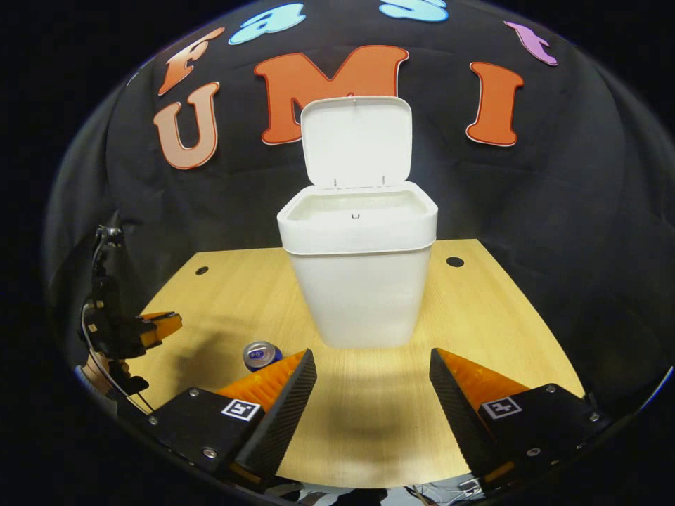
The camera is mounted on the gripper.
range to the spot at pixel (376, 349) ... 37.8 centimeters
nearest to cam (the spot at pixel (433, 95)|the spot at pixel (482, 218)) ... the spot at pixel (433, 95)
camera range to the spot at pixel (222, 361) ... 37.5 centimeters
the spot at pixel (416, 108) distance to camera ... 38.7 centimeters
the spot at pixel (484, 258) depth ... 57.0 centimeters
estimated depth of the spot at pixel (494, 237) ... 61.2 centimeters
direct distance the spot at pixel (222, 361)–the spot at pixel (484, 258) ... 75.0 centimeters
